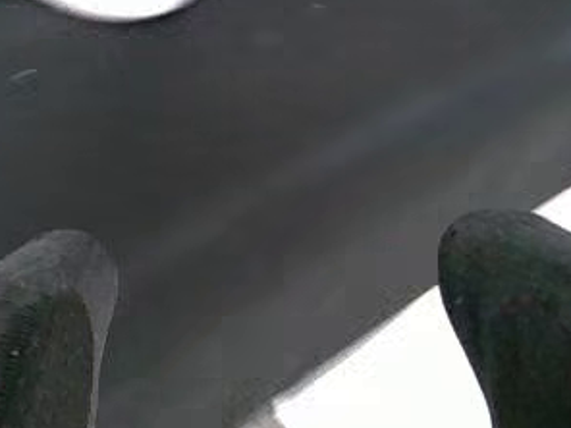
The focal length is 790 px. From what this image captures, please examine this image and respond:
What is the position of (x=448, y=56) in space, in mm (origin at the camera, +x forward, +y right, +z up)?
(274, 56, 54)

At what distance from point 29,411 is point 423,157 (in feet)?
0.66

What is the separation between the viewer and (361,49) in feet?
0.87

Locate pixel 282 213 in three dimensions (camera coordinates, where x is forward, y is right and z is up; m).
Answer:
(0.223, -0.001, 0.000)

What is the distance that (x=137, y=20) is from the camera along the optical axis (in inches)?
9.50

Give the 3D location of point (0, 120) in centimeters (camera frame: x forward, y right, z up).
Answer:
(20.6, -7.6, 2.5)

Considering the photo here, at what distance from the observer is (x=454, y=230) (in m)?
0.10

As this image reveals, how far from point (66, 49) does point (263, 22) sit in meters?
0.07

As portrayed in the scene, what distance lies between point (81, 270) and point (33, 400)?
0.069 feet

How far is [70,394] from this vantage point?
81mm

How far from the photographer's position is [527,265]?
0.285 ft

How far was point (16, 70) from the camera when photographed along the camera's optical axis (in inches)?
8.53

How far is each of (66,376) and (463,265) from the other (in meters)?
0.05

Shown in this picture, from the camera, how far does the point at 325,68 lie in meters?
0.25

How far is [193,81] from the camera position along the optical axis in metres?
0.23

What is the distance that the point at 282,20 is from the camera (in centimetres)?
26.1
